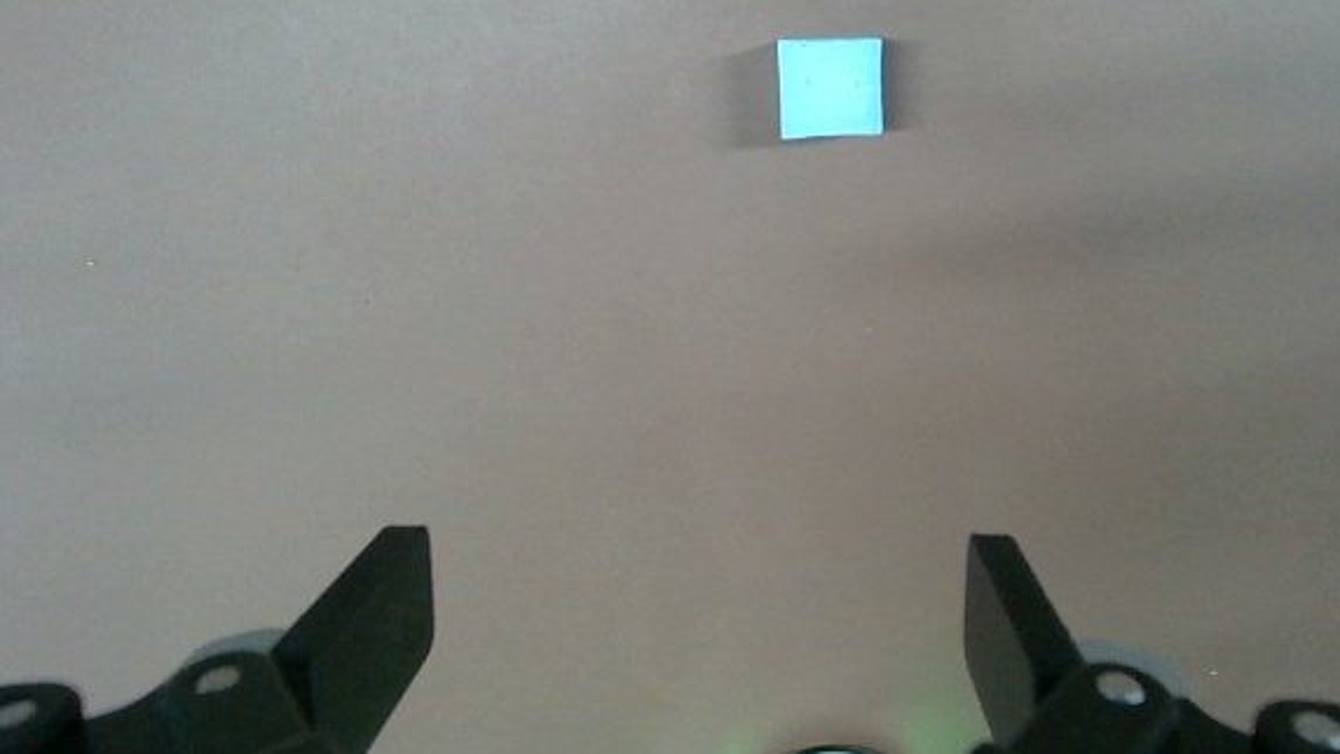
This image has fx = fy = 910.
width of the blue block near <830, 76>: 2.4 in
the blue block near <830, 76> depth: 21.8 in
